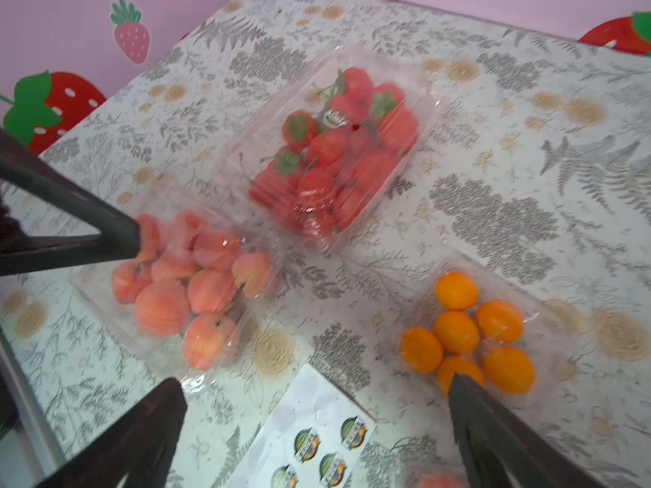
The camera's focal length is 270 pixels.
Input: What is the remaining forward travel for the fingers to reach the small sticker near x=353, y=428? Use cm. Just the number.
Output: 7.2
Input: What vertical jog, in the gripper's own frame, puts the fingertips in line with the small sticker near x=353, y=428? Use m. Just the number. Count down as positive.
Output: 0.139
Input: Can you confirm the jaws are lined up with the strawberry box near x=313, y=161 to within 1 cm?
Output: no
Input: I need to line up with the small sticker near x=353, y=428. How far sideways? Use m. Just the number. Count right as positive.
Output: 0.030
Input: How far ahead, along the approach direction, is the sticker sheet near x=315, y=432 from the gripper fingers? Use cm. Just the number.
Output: 7.3
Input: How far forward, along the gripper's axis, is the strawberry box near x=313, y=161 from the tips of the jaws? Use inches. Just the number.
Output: 8.4
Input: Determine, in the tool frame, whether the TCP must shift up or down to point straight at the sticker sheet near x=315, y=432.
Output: down
